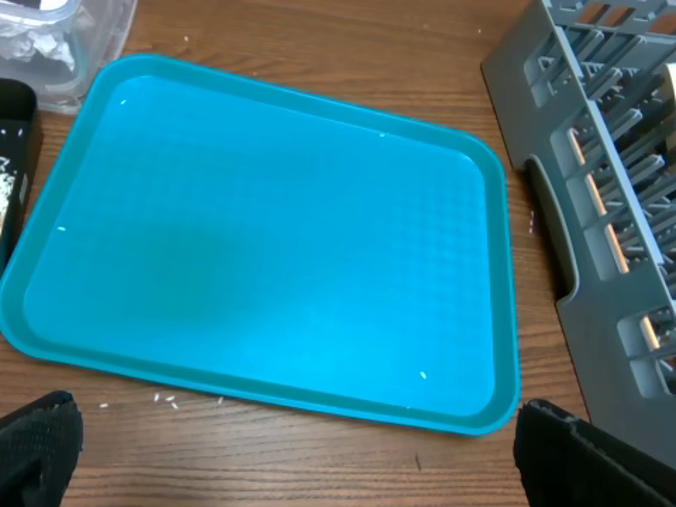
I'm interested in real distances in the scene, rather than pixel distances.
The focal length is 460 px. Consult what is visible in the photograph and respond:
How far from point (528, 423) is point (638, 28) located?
2.042 feet

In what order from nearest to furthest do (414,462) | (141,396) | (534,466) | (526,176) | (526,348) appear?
1. (534,466)
2. (141,396)
3. (414,462)
4. (526,348)
5. (526,176)

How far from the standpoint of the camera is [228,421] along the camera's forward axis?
32.9 centimetres

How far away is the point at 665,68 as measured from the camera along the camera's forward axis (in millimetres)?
473

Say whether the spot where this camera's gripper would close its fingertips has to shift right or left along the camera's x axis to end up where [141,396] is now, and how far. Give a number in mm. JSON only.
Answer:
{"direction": "left", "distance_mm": 133}

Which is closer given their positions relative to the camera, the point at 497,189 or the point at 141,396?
the point at 141,396

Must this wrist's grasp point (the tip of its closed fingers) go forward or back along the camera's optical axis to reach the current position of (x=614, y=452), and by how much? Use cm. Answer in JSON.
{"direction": "back", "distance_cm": 2.2}

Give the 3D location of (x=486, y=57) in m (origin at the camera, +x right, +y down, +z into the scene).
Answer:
(0.177, -0.236, 0.565)

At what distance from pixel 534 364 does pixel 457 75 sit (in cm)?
34.0

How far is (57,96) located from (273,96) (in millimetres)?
200

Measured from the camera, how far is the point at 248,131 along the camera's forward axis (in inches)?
17.28

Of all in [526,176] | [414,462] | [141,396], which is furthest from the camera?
[526,176]

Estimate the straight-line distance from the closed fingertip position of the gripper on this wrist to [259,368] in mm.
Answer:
265

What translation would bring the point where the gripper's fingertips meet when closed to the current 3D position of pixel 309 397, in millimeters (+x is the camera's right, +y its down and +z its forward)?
(-14, 76, 254)

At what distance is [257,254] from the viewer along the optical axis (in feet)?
1.274

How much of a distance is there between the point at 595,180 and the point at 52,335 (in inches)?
18.34

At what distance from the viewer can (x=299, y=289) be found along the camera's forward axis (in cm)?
38.6

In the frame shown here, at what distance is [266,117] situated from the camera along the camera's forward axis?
0.452 metres

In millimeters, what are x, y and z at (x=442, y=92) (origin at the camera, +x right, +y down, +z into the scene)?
(119, -186, 538)

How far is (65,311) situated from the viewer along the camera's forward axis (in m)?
0.326

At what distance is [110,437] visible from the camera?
11.92 inches

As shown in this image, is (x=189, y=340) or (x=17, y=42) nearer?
(x=189, y=340)

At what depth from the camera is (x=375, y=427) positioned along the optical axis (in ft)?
1.171

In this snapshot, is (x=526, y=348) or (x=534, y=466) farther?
(x=526, y=348)

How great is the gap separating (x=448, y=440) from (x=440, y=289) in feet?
0.420

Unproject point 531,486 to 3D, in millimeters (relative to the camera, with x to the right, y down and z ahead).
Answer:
(38, 46, 93)

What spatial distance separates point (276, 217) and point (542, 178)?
0.271 meters
